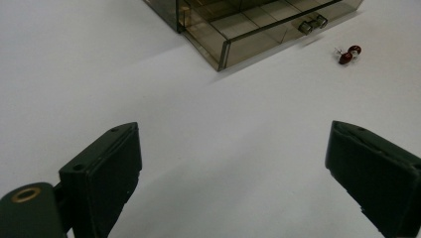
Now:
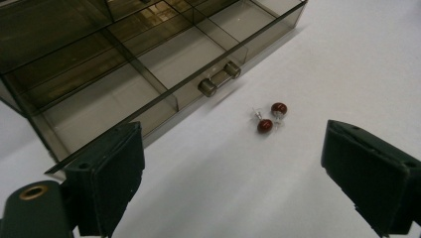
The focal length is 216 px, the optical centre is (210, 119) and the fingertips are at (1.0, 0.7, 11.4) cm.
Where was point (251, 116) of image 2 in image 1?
[333, 54]
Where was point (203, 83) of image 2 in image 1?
[302, 25]
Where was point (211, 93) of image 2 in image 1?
[308, 32]
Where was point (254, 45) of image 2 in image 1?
[331, 13]
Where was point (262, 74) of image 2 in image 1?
[336, 33]
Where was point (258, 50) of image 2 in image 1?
[333, 17]
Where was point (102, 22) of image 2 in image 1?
out of view
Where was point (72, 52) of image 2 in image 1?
out of view
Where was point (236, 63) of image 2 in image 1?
[325, 17]
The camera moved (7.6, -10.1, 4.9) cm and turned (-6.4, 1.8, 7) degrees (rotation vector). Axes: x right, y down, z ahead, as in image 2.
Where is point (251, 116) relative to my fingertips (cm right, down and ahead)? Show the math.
Match in image 1: (333, 54)
Lens distortion: small
With the camera's turn undone = (333, 54) rotated by (6.4, -1.8, -7) degrees = (319, 13)
Disparity in y = 13 - 116 = -103 px
Pixels from centre = 13 - 119 = -106 px
Depth = (focal length * move down - pixels from centre * move ahead) / disparity = (216 * (-10.1) - (-106) * 4.9) / (-103) = (-2181.6 - (-519.4)) / (-103) = -1662.2 / (-103) = 16.1 cm
Right of the camera = (x - centre x) * depth / focal length = (251 - 210) * 16.1 / 216 = 3.1 cm
Down from the camera = (y - centre y) * depth / focal length = (116 - 119) * 16.1 / 216 = -0.2 cm
Offset = (right, down, depth) - fingertips = (3.1, -0.2, 16.1) - (1.0, 0.7, 11.4) = (2.1, -0.9, 4.7) cm
Between the fingers? no
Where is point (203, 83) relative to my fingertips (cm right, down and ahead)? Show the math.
Match in image 1: (302, 25)
Lens distortion: small
With the camera's turn undone = (302, 25) rotated by (6.4, -1.8, -7) degrees = (285, -15)
Disparity in y = -15 - 83 = -98 px
Pixels from centre = -15 - 119 = -134 px
Depth = (focal length * move down - pixels from centre * move ahead) / disparity = (216 * (-10.1) - (-134) * 4.9) / (-98) = (-2181.6 - (-656.6)) / (-98) = -1525 / (-98) = 15.6 cm
Right of the camera = (x - centre x) * depth / focal length = (203 - 210) * 15.6 / 216 = -0.5 cm
Down from the camera = (y - centre y) * depth / focal length = (83 - 119) * 15.6 / 216 = -2.6 cm
Offset = (right, down, depth) - fingertips = (-0.5, -2.6, 15.6) - (1.0, 0.7, 11.4) = (-1.5, -3.3, 4.2) cm
Between the fingers? no
